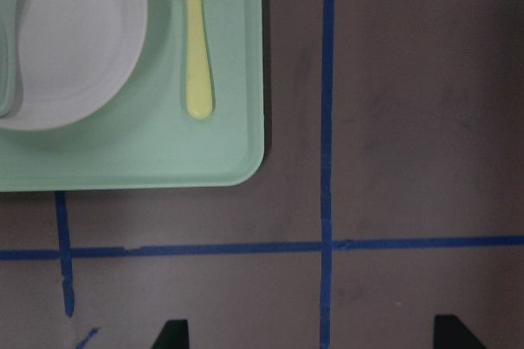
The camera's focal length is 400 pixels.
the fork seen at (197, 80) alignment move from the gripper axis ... 3.3 inches left, 4.9 inches up
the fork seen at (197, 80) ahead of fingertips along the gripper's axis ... 7.9 inches
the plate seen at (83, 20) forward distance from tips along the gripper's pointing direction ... 7.5 inches
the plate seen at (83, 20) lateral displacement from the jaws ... 6.9 inches left
